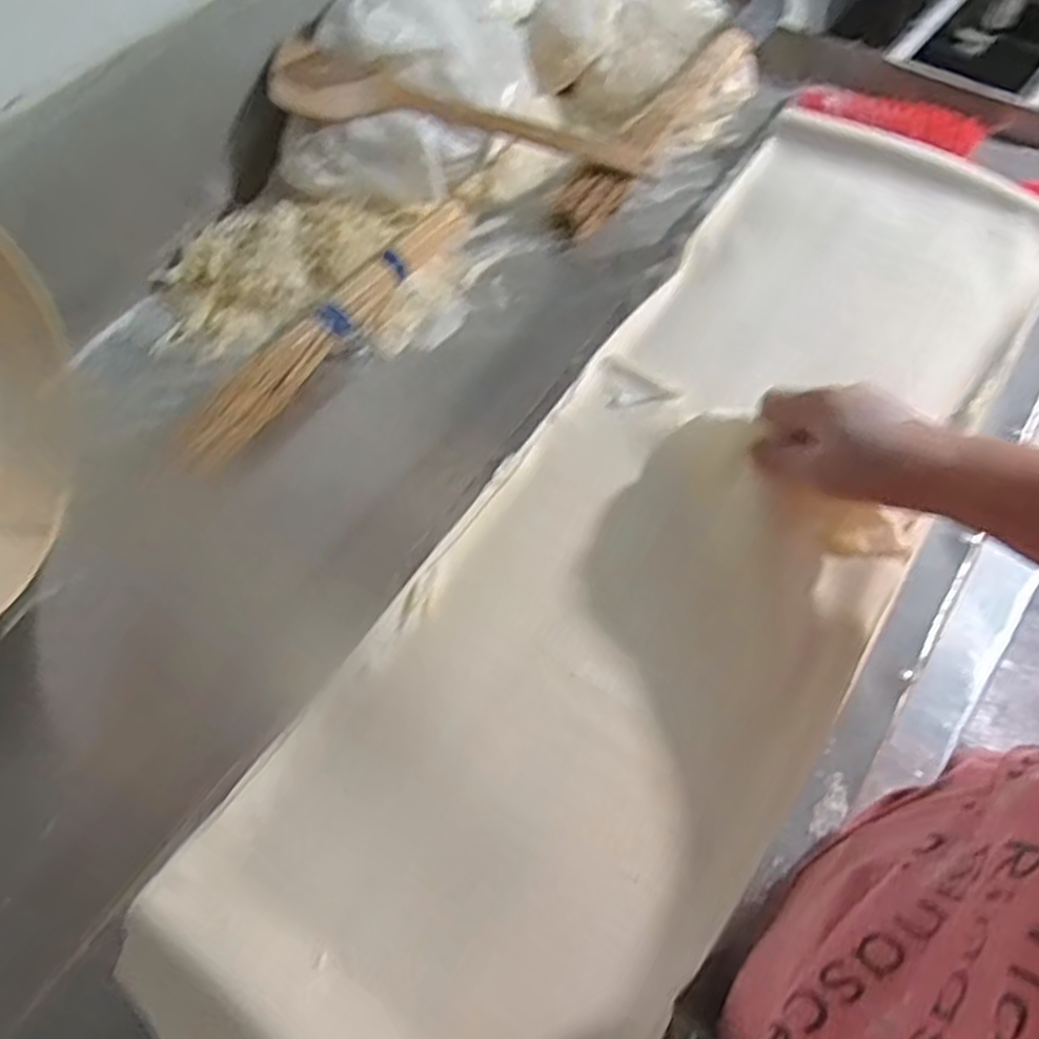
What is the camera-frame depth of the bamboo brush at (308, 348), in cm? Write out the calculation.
Edges: (189, 458), (462, 203)
Physical span across the view ≈ 33.4 cm
Span in the image = √((462 − 189)² + (458 − 203)²) = 374 px
Focal length ≈ 800 px
Distance = focal length × physical span ÷ span in the image = 800 × 33.4 ÷ 374 = 71.4 cm
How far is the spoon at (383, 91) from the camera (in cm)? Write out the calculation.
Edges: (272, 60), (639, 178)
Physical span across the view ≈ 37.2 cm
Span in the image = √((639 − 272)² + (178 − 60)²) = 386 px
Distance = focal length × physical span ÷ span in the image = 800 × 37.2 ÷ 386 = 77.1 cm
